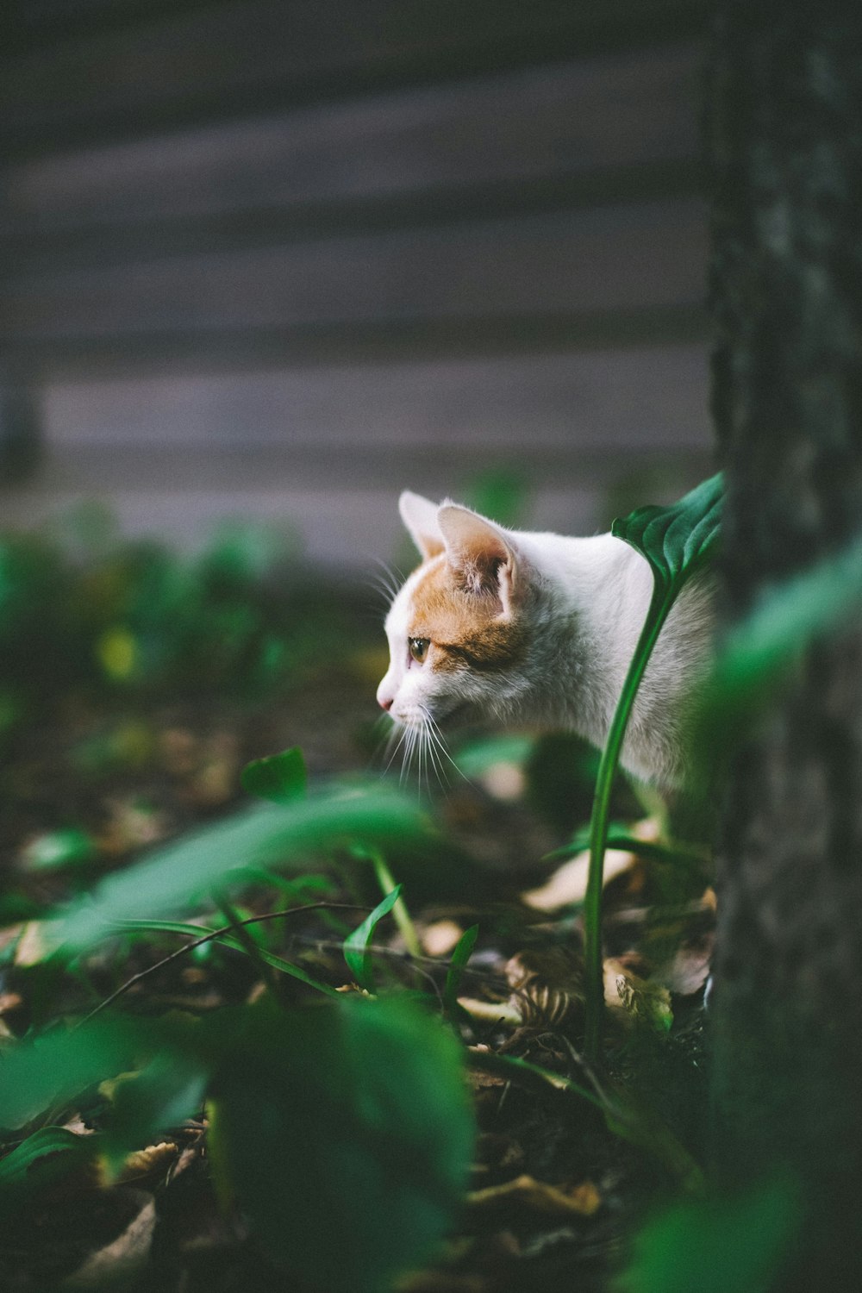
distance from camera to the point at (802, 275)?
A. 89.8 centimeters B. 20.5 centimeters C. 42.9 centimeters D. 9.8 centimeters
C
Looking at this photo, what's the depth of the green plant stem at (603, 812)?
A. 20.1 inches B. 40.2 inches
A
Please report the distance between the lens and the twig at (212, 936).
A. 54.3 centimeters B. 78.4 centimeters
A
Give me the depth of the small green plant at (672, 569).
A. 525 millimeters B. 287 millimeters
A
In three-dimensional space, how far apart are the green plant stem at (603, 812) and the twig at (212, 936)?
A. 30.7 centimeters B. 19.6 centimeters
B
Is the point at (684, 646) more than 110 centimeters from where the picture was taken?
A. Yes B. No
B
